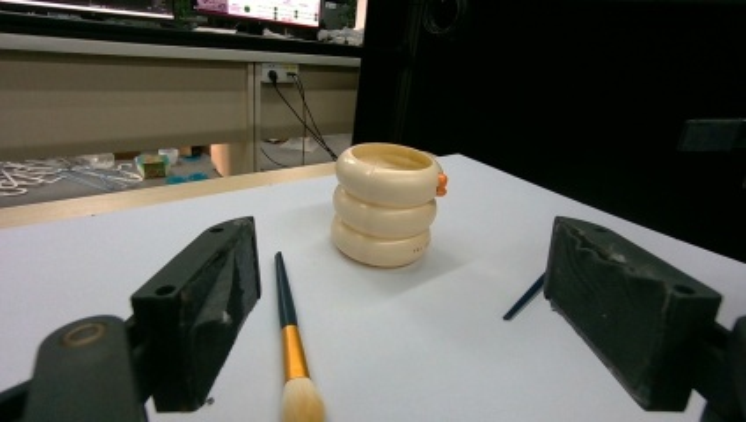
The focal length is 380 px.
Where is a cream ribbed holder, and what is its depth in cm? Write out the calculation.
Pixel: (393, 180)
Endpoints: (333, 199), (436, 210)
Size in the image = sqrt((436 - 333)**2 + (210 - 199)**2) = 104 px
Actual size ~ 9.8 cm
Depth = focal length * actual size / size in the image = 380 * 9.8 / 104 = 35.8 cm
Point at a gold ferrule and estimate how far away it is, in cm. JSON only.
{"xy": [296, 368], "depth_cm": 24.2}
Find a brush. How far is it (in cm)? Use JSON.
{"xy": [301, 401], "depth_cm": 21.6}
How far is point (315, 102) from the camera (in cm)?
180.3
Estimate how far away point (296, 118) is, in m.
1.790
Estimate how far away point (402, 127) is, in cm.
155.1
